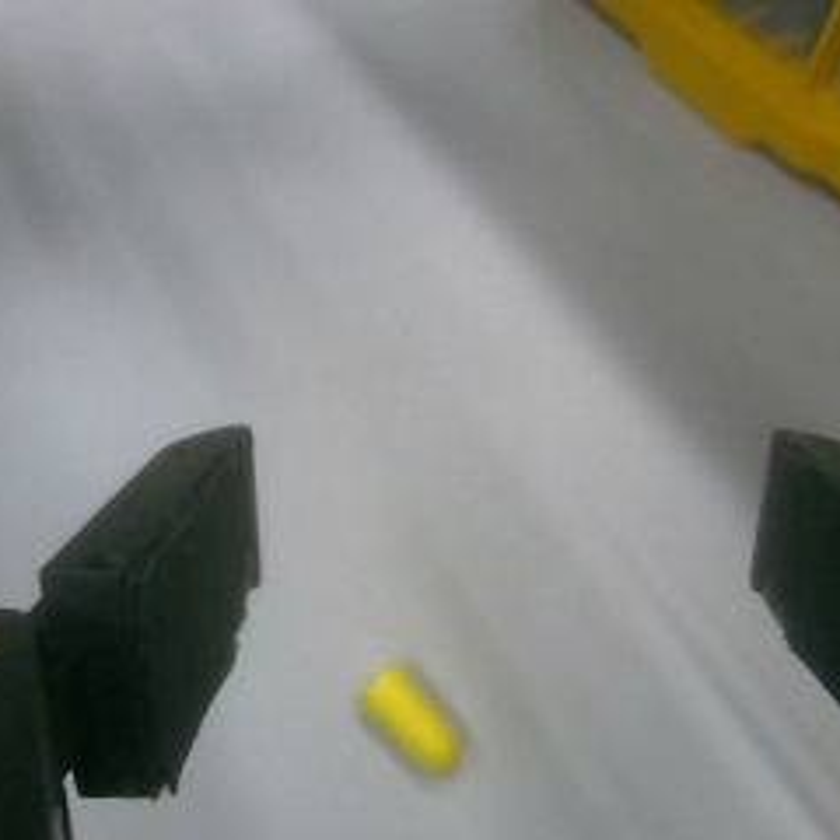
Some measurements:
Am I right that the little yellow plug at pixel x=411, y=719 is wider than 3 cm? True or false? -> false
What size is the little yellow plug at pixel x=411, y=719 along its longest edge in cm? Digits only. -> 2.6
